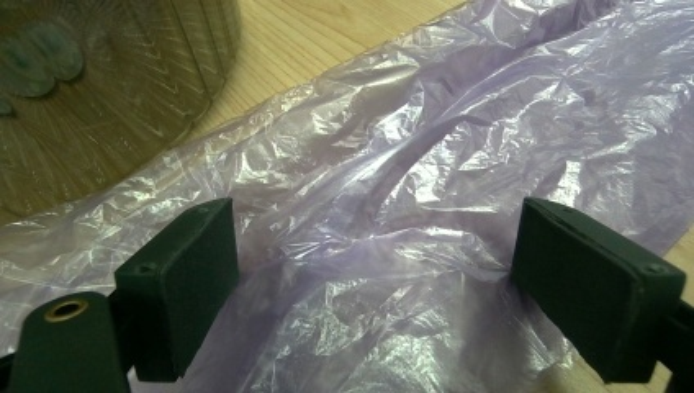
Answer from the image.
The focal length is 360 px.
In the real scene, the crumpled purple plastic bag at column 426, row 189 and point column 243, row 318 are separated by 2.6in, point to point.
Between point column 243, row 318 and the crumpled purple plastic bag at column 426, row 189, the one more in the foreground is point column 243, row 318.
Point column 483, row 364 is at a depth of 3.5in.
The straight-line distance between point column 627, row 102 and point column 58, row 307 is 7.0in.
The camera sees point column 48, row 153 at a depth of 3.9in.
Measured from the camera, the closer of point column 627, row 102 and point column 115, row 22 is point column 115, row 22.
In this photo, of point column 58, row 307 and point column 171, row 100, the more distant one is point column 171, row 100.
